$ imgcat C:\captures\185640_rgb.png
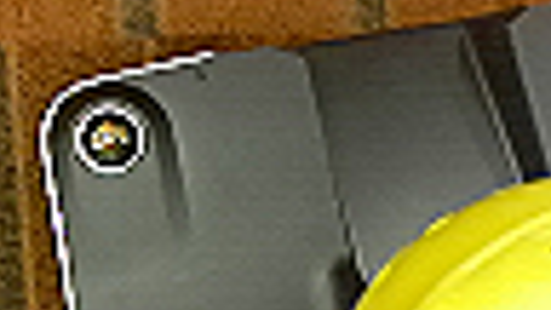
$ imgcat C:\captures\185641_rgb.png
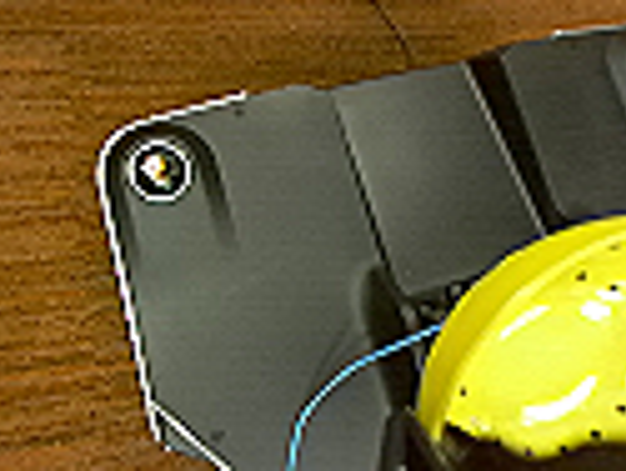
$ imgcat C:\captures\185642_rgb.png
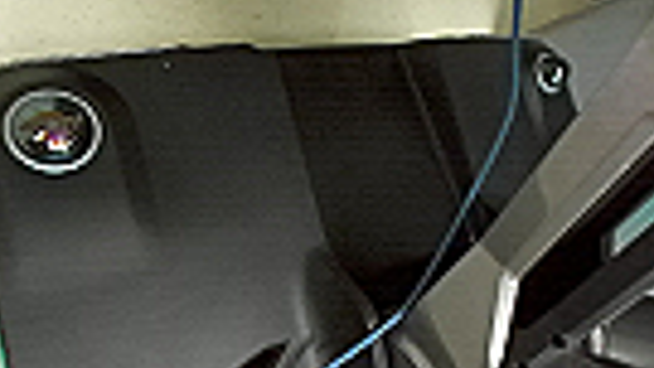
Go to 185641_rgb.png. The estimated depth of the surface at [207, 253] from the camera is 415 mm.
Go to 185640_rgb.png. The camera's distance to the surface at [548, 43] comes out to 516 mm.
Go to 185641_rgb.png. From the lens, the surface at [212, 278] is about 412 mm away.
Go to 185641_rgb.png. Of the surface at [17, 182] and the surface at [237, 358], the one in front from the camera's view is the surface at [237, 358].
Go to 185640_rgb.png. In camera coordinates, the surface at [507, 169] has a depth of 500 mm.
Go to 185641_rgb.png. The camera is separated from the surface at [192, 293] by 408 mm.
